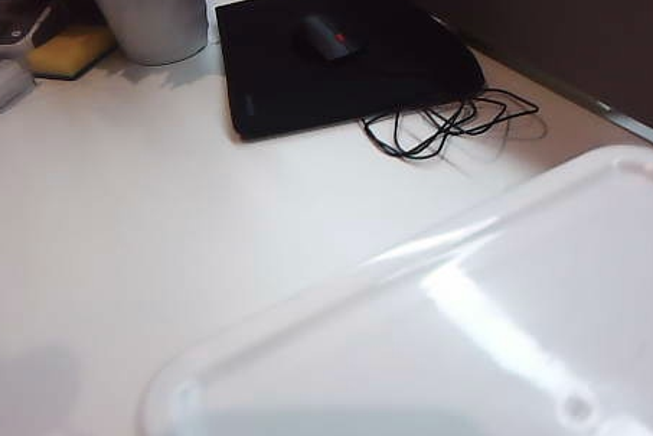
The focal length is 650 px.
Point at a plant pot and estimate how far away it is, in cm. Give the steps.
Pixel: (152, 7)
Edge pixels: (105, 17), (204, 8)
Size in the image = √((204 - 105)² + (17 - 8)²) = 99 px
True size ≈ 12.4 cm
Depth = focal length · true size / size in the image = 650 · 12.4 / 99 = 81.4 cm
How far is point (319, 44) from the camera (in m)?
0.775
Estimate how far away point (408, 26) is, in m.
0.826
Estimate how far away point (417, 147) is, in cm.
66.3
